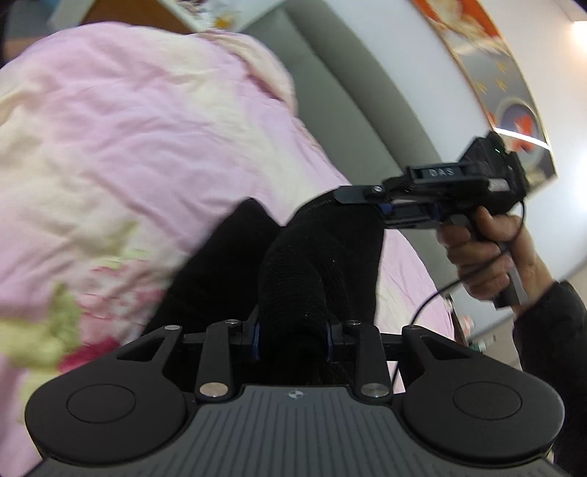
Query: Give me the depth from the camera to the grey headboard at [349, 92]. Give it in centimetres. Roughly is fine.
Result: 109
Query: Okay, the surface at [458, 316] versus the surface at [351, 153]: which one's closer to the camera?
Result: surface at [351, 153]
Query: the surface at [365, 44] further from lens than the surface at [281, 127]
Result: Yes.
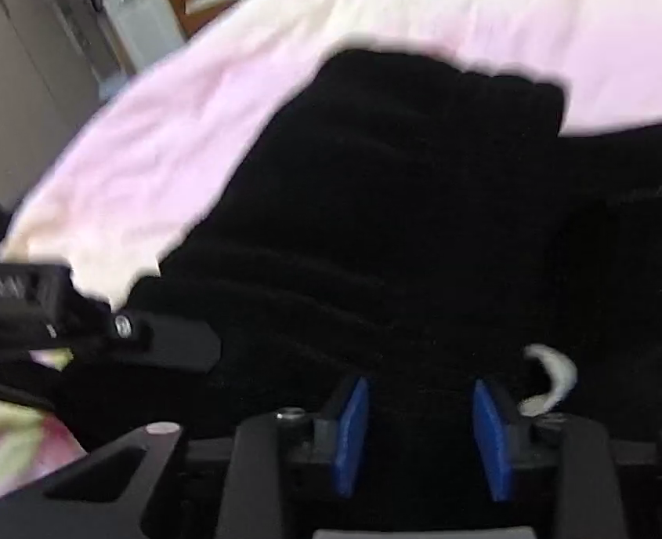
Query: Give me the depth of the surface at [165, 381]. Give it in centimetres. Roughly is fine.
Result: 20
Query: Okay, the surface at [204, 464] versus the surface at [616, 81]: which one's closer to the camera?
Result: surface at [204, 464]
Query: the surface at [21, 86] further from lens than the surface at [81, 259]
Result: Yes.
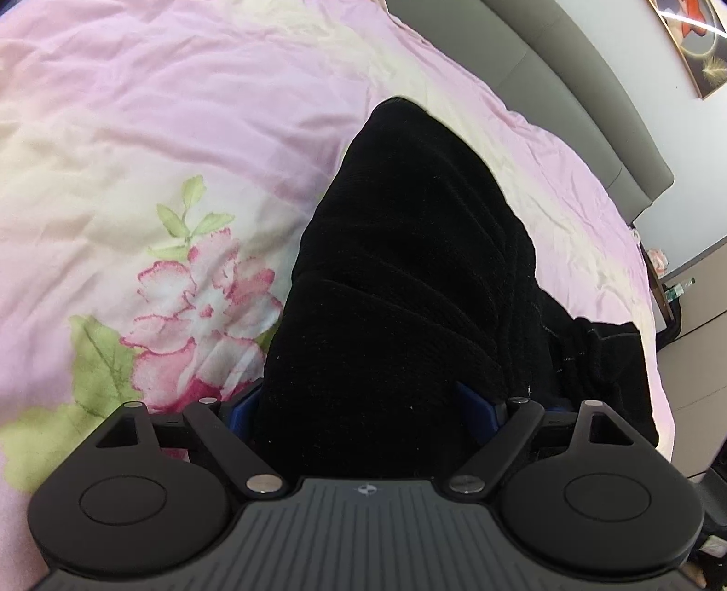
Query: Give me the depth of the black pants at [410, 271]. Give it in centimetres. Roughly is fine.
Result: 16
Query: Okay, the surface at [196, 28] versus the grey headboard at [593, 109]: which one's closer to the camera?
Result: surface at [196, 28]
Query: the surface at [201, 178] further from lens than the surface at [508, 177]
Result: No.
